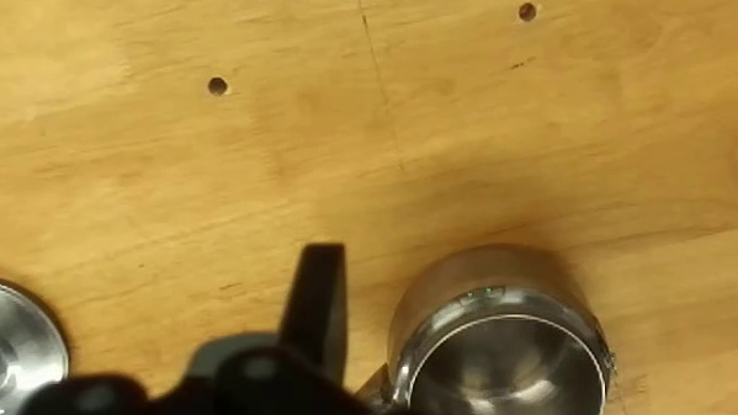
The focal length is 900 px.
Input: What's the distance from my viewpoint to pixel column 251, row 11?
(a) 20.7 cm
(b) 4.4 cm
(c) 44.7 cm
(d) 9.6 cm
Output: (c)
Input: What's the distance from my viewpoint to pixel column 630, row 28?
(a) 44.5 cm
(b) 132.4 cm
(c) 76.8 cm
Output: (a)
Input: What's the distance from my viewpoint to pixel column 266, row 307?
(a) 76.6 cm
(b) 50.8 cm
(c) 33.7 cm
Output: (b)
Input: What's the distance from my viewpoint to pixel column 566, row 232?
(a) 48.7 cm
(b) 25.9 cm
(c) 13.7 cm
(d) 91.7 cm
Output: (a)
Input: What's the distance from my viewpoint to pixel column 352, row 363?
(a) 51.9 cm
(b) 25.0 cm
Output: (a)
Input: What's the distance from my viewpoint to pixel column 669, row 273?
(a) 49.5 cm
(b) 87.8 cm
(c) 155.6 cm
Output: (a)
